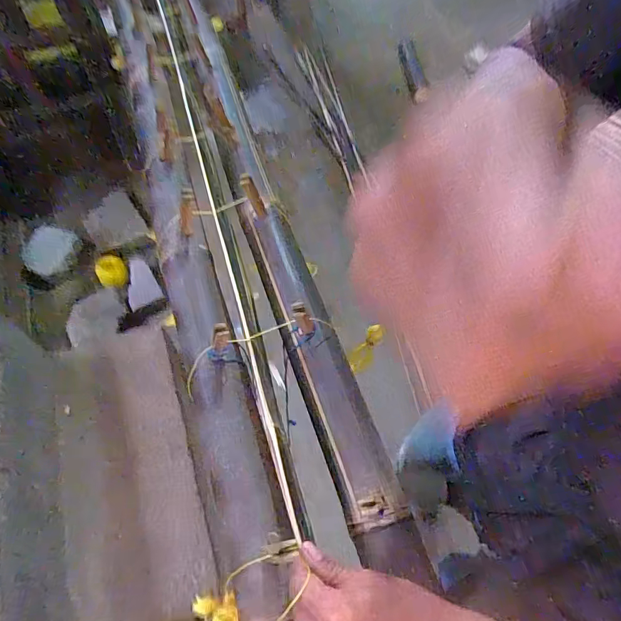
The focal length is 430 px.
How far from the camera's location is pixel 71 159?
1.314 meters

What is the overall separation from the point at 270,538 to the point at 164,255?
1.076 ft

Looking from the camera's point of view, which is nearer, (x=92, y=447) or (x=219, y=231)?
(x=219, y=231)

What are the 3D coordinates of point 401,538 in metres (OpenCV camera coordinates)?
(0.078, 0.197, 0.370)

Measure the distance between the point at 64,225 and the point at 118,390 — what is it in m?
0.727

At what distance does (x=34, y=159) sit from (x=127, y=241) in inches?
16.78

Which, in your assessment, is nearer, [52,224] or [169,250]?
[169,250]

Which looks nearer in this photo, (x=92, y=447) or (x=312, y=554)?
(x=312, y=554)

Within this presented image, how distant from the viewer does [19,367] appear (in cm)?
98.8

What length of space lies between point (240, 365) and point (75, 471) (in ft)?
2.540

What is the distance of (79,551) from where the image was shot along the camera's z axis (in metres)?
0.887

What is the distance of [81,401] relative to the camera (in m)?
1.063

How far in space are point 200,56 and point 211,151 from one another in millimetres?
190

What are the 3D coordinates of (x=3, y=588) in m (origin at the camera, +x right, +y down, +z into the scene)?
(-0.559, 0.506, 0.782)

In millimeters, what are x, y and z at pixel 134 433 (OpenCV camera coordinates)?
(-451, 316, 1105)

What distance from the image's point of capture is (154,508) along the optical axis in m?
1.024

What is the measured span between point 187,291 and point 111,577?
0.745 m

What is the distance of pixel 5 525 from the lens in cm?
84.0

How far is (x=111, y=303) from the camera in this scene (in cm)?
146.0

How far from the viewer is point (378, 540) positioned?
0.371 metres

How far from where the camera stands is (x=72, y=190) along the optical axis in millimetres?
1406

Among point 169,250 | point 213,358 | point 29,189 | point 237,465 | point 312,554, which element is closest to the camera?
point 312,554

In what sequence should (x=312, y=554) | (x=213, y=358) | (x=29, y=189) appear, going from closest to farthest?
(x=312, y=554), (x=213, y=358), (x=29, y=189)
